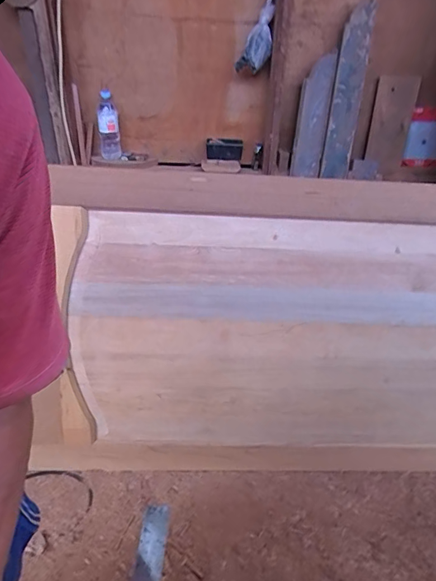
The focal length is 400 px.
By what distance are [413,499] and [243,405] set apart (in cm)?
58.5

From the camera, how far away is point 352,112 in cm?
128.8

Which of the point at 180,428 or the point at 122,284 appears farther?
the point at 180,428

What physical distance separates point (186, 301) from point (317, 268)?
363 mm

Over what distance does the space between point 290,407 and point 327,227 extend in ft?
1.815

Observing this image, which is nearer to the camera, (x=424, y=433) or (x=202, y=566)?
(x=202, y=566)

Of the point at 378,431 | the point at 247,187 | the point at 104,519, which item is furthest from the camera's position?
the point at 378,431

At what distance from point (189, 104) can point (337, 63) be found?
492 millimetres

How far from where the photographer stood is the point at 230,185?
39.03 inches

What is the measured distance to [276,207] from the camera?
1028 mm

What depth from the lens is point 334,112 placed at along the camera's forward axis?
4.314 feet

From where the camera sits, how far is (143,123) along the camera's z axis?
1.432 meters

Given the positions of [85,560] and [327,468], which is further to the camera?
[327,468]

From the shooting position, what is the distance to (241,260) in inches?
41.52

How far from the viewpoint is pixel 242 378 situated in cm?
119.4

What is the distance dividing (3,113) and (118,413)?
3.561 ft

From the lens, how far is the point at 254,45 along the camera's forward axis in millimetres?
1219

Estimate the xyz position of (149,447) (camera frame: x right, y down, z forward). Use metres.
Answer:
(-0.208, 0.479, 1.227)

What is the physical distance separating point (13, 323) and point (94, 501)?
1.064m

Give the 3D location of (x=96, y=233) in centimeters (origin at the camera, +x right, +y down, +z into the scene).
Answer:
(-30.1, -14.1, 100.4)

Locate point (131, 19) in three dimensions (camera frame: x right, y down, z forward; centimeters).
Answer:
(-27.3, -85.1, 126.5)

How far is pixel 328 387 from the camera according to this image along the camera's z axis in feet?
3.974

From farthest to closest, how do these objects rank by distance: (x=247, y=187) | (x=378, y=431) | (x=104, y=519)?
(x=378, y=431) → (x=104, y=519) → (x=247, y=187)
